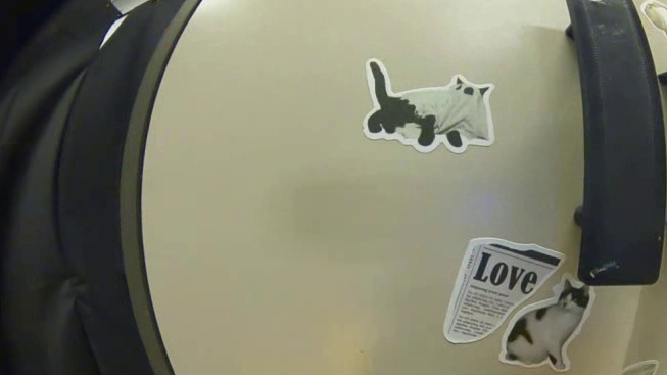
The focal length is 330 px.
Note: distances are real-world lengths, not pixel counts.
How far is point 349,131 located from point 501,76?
0.228ft

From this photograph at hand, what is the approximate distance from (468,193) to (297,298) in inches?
3.47

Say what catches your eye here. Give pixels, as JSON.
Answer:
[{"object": "black handle", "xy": [621, 129]}]

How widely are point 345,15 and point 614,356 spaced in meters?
0.237

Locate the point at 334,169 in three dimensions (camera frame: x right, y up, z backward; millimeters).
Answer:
(0, 9, -135)

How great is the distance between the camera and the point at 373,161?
13.1cm

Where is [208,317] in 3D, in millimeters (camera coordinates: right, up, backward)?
(-68, -68, -147)

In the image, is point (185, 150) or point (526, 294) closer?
point (526, 294)

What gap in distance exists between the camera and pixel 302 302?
5.30 inches

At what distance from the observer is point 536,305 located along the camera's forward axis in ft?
0.359

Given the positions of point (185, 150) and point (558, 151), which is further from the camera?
point (185, 150)

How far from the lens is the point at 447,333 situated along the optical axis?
0.118 meters

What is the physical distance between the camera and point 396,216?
0.417 ft

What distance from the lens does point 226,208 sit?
147 millimetres

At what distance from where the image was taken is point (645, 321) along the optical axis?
92mm

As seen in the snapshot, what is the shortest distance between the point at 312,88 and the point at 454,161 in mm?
72

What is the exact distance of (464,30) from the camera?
0.416 ft
